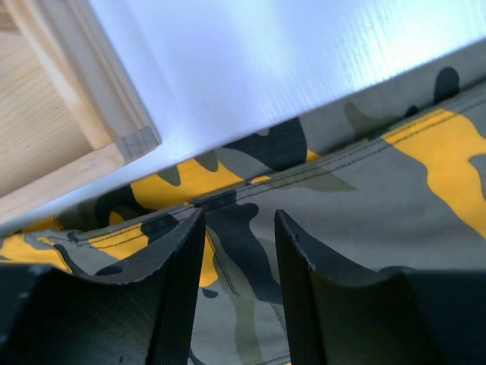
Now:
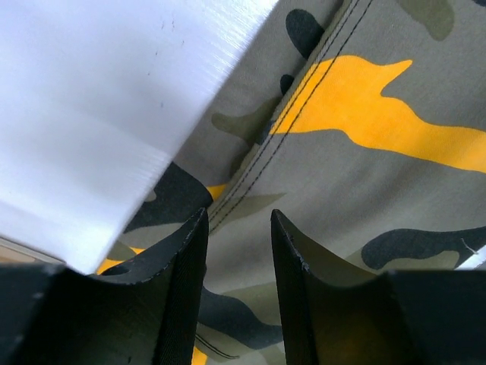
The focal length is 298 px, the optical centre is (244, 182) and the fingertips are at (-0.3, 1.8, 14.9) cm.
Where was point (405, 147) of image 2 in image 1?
[460, 209]
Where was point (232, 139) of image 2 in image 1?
[348, 127]
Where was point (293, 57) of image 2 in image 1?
[427, 97]
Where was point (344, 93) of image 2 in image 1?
[446, 143]
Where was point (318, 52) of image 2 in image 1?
[448, 103]
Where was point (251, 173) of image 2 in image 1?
[348, 157]
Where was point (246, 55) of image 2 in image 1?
[399, 76]
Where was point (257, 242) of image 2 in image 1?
[309, 215]
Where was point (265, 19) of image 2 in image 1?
[428, 62]
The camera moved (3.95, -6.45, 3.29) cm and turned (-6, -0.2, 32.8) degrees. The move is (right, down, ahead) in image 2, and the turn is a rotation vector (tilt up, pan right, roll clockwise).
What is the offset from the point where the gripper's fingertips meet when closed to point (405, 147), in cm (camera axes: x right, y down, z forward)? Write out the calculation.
Same point in image 1: (460, 209)
Lens distortion: small
With the camera's turn undone = (460, 209) rotated by (6, 0.2, -32.8) degrees = (436, 56)
Disparity in y = 56 - 147 = -91 px
Pixels from centre = 56 - 182 = -126 px
Depth = (focal length × move down - pixels from centre × move ahead) / disparity = (298 × (-6.45) - (-126) × 3.29) / (-91) = (-1922.1 - (-414.54)) / (-91) = -1507.56 / (-91) = 16.6 cm
Right of the camera = (x - centre x) × depth / focal length = (405 - 244) × 16.6 / 298 = 9.0 cm
Down from the camera = (y - centre y) × depth / focal length = (147 - 182) × 16.6 / 298 = -1.9 cm
From the fingertips = (right, down, depth) - fingertips = (9.0, -1.9, 16.6) - (-0.3, 1.8, 14.9) = (9.3, -3.7, 1.7) cm
Is that point where the fingertips would close? no
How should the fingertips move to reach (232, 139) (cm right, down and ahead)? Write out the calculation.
Same point in image 1: (348, 127)
Lens distortion: small
With the camera's turn undone = (348, 127) rotated by (6, 0.2, -32.8) degrees = (296, 45)
Disparity in y = 45 - 139 = -94 px
Pixels from centre = 45 - 182 = -137 px
Depth = (focal length × move down - pixels from centre × move ahead) / disparity = (298 × (-6.45) - (-137) × 3.29) / (-94) = (-1922.1 - (-450.73)) / (-94) = -1471.37 / (-94) = 15.7 cm
Right of the camera = (x - centre x) × depth / focal length = (232 - 244) × 15.7 / 298 = -0.6 cm
Down from the camera = (y - centre y) × depth / focal length = (139 - 182) × 15.7 / 298 = -2.3 cm
From the fingertips = (right, down, depth) - fingertips = (-0.6, -2.3, 15.7) - (-0.3, 1.8, 14.9) = (-0.3, -4.1, 0.8) cm
Is that point where the fingertips would close? no
